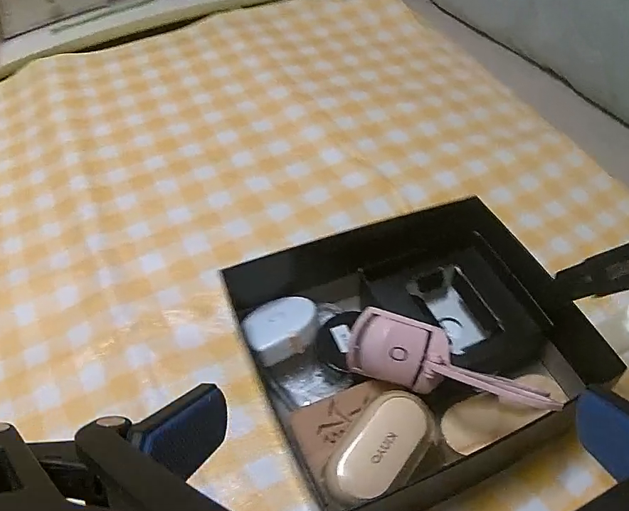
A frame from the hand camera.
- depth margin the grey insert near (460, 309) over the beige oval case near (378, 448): 11 cm
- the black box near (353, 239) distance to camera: 36 cm
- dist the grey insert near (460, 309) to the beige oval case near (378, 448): 14 cm
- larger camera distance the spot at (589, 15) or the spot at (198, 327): The spot at (589, 15)
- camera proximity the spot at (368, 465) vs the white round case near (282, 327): The spot at (368, 465)
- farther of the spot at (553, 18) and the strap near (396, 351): The spot at (553, 18)
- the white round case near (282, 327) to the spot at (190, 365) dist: 8 cm
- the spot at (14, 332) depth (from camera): 37 cm
